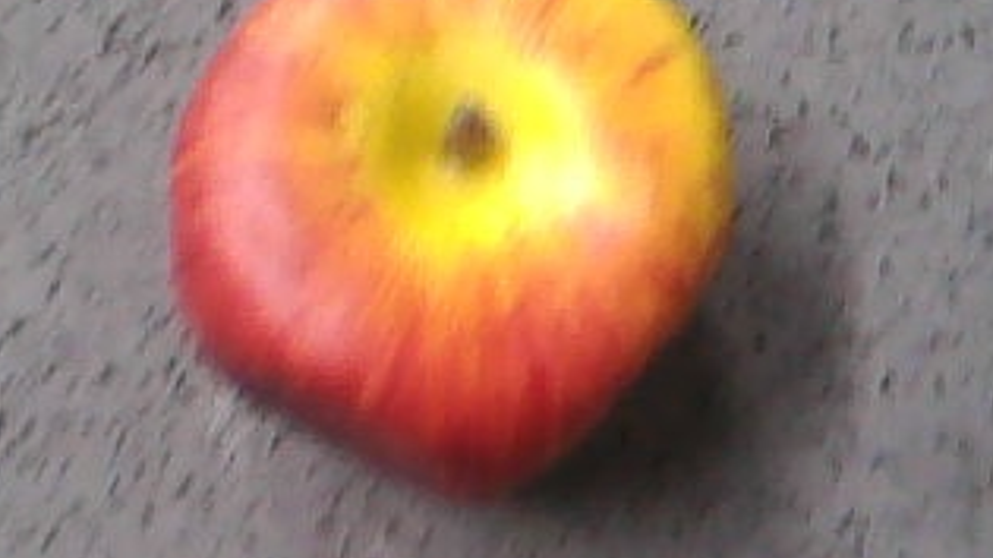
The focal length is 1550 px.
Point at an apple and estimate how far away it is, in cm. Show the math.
Location: (452, 215)
Edge pixels: (220, 50), (686, 320)
Size in pixels = √((686 - 220)² + (320 - 50)²) = 539 px
Actual size ≈ 6.1 cm
Depth = focal length · actual size / size in pixels = 1550 · 6.1 / 539 = 17.5 cm
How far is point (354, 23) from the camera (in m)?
0.174
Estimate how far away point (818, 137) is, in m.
0.242
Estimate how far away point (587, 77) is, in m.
0.173
